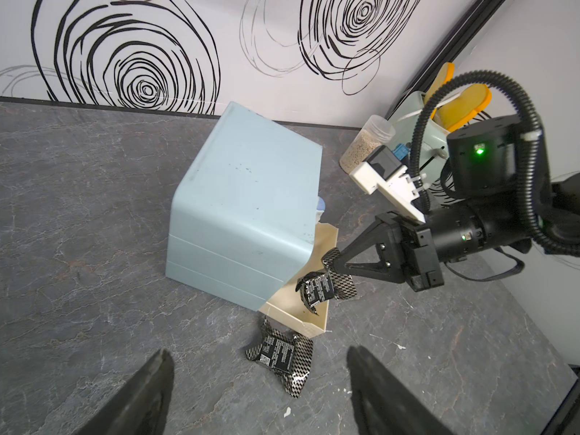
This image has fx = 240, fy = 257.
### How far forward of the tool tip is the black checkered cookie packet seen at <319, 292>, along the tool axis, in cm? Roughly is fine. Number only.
17

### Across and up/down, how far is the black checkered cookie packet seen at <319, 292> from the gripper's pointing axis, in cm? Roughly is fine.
right: 7, down: 12

